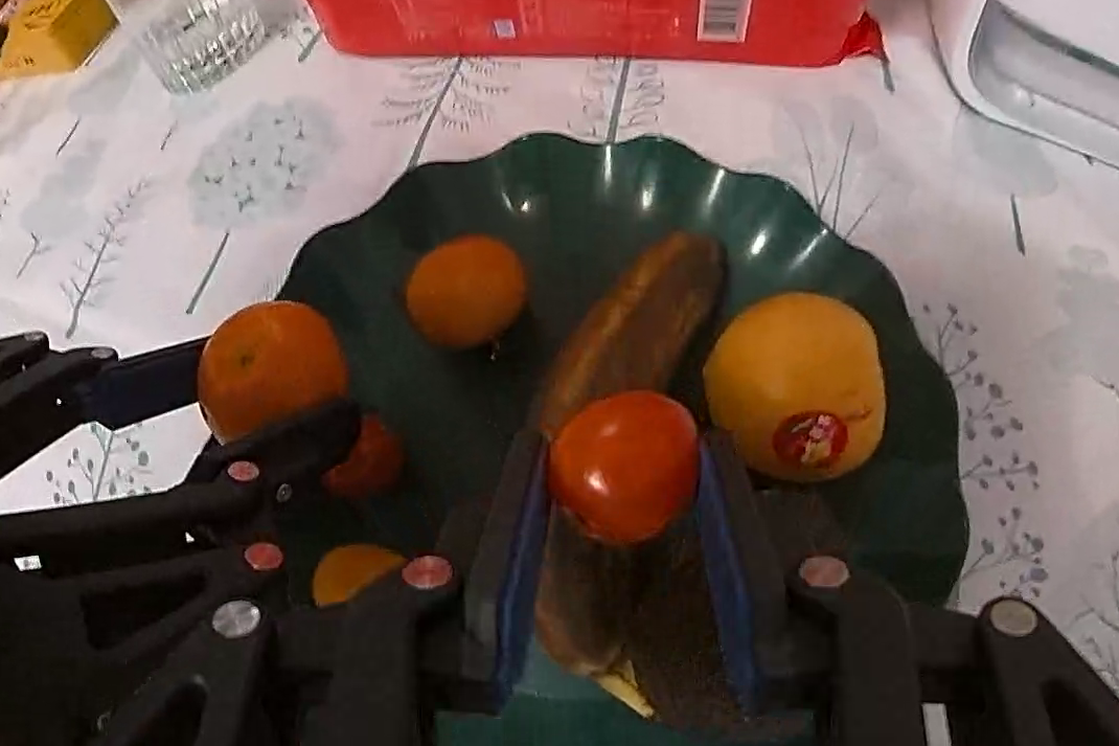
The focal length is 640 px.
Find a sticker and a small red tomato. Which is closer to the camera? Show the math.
Sticker: pixel (812, 442), depth ≈ 15.8 cm
Small red tomato: pixel (621, 466), depth ≈ 10.5 cm
Depths: 10.5 < 15.8
Closer to the camera: small red tomato
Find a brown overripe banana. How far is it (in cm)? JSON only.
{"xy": [630, 326], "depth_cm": 18.1}
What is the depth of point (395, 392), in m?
0.20
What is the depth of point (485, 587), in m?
0.08
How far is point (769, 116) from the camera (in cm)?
27.3
